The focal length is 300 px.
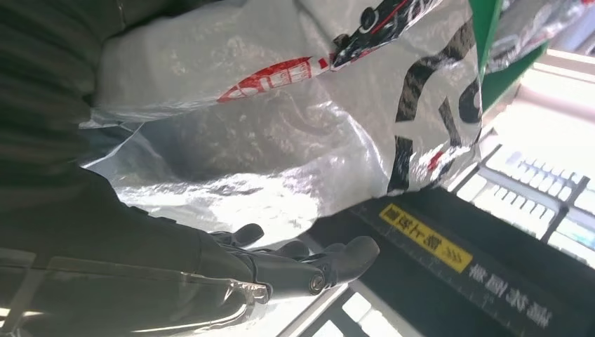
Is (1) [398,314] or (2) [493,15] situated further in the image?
(2) [493,15]

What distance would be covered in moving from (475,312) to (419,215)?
8.5 centimetres

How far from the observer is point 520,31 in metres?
0.380

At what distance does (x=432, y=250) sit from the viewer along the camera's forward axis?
9.76 inches

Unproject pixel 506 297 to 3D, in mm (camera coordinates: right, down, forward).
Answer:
(151, 90, 215)

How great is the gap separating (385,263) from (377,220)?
0.042 meters

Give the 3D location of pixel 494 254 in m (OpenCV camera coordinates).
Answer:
(0.157, 0.065, 0.237)

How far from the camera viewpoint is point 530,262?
0.228 m

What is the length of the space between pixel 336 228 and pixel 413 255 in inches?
2.70

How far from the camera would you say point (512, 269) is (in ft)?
0.746

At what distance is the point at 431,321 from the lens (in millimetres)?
214

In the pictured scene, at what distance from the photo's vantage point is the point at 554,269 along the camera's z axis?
0.223 metres

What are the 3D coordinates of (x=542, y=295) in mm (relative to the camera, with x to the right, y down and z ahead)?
(174, 87, 212)

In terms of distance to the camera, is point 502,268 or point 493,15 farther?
point 493,15

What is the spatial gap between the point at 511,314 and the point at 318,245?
0.482 feet

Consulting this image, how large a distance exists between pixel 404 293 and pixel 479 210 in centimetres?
10.4

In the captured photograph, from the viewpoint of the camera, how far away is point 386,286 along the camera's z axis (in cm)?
23.6

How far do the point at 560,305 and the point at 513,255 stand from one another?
0.133 feet

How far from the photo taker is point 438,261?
241 millimetres

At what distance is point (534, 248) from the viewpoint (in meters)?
0.235
